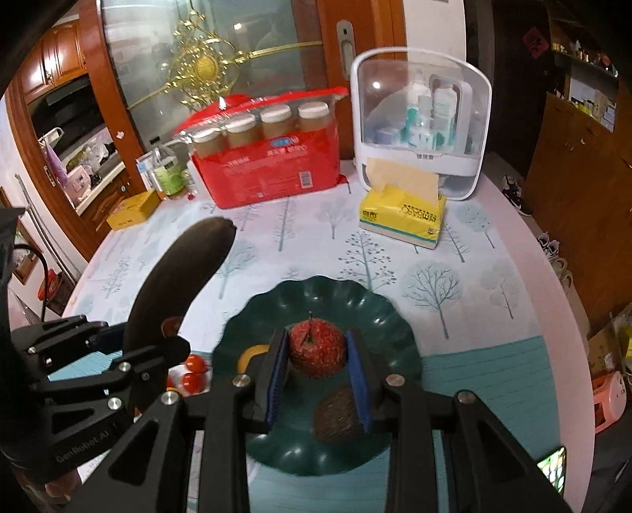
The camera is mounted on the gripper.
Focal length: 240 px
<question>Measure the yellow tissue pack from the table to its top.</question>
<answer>It stands 0.087 m high.</answer>
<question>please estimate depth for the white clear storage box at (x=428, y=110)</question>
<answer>About 0.357 m.</answer>
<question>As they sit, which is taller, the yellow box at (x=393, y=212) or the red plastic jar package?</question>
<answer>The red plastic jar package is taller.</answer>
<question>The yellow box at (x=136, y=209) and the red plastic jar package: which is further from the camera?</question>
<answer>The yellow box is more distant.</answer>
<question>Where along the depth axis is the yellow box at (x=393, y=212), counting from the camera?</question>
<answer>It's 0.350 m away.</answer>
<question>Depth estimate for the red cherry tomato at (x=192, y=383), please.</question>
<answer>Looks like 0.248 m.</answer>
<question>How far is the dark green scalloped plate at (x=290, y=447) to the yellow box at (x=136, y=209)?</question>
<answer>~0.676 m</answer>
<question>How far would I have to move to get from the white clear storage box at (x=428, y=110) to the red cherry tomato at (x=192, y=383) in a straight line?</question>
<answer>Around 0.596 m, point to point.</answer>
